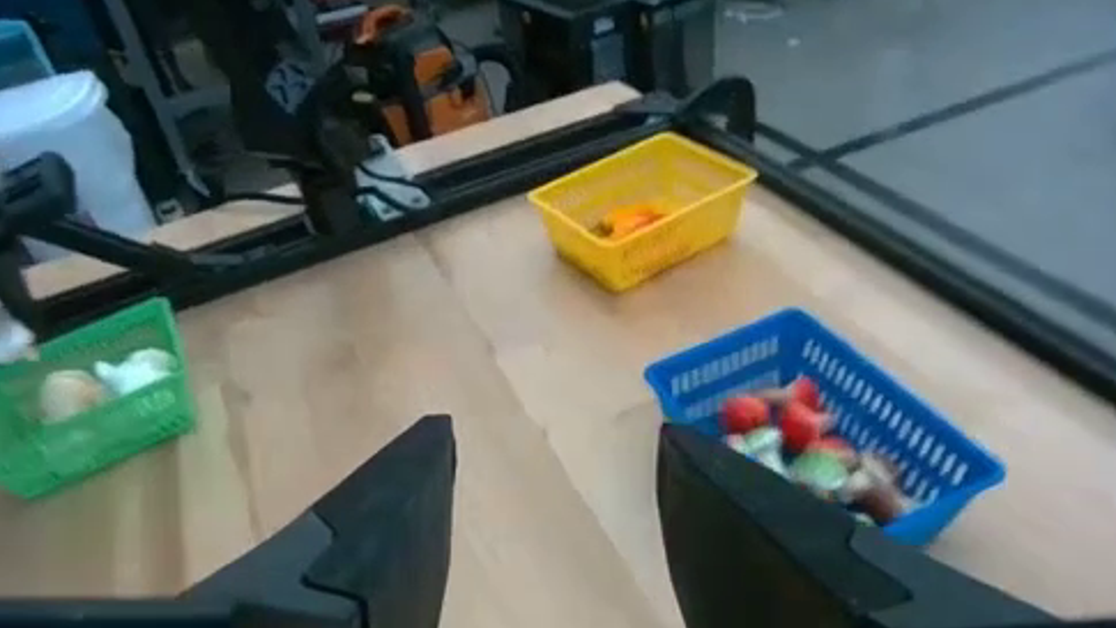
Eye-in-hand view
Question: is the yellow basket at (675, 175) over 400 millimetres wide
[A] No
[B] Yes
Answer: A

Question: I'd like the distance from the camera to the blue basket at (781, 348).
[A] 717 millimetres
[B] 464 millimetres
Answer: B

